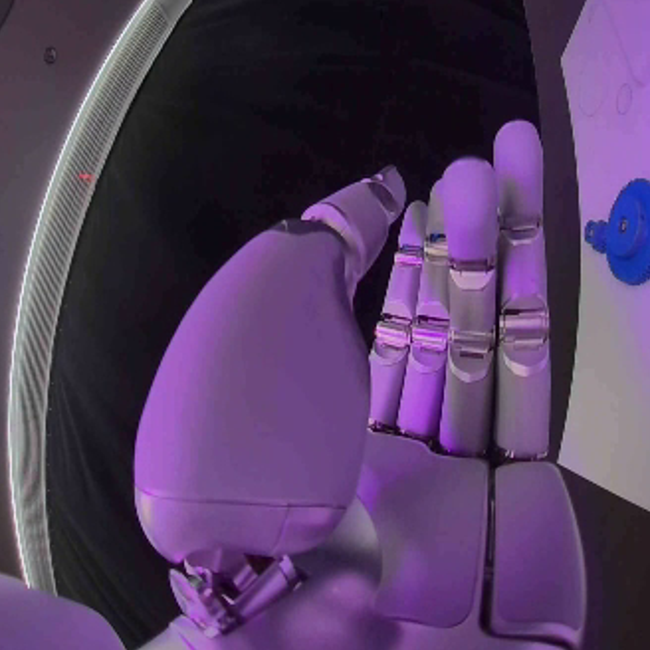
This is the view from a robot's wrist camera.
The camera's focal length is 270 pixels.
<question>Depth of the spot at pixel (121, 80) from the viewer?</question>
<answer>Approximately 89.3 cm.</answer>
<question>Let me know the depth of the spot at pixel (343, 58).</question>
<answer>The camera is 65.9 cm from the spot at pixel (343, 58).</answer>
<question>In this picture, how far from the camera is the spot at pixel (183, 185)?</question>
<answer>The spot at pixel (183, 185) sits about 77.8 cm away.</answer>
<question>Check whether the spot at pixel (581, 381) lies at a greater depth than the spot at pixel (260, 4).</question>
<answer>no</answer>
